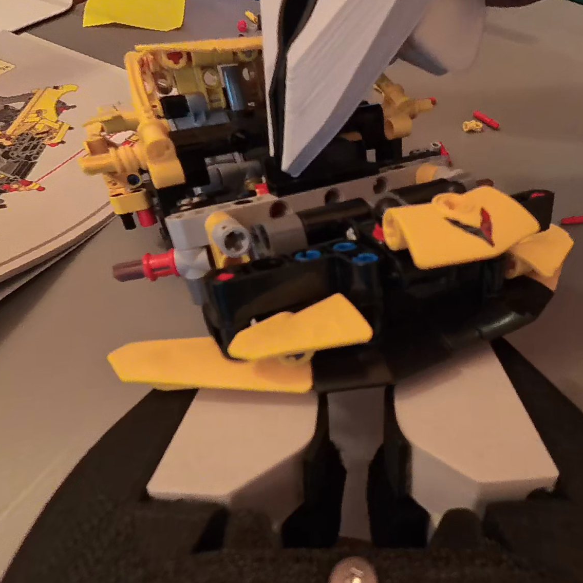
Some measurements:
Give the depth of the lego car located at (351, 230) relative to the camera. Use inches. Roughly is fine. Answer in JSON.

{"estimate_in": 4}

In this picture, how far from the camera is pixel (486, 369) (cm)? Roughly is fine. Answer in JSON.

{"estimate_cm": 8}

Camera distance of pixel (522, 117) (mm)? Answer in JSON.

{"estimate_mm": 320}

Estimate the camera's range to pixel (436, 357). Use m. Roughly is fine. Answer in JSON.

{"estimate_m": 0.08}

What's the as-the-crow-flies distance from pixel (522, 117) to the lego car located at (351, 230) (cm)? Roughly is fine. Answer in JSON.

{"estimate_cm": 32}

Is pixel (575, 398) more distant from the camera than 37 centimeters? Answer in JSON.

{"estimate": false}

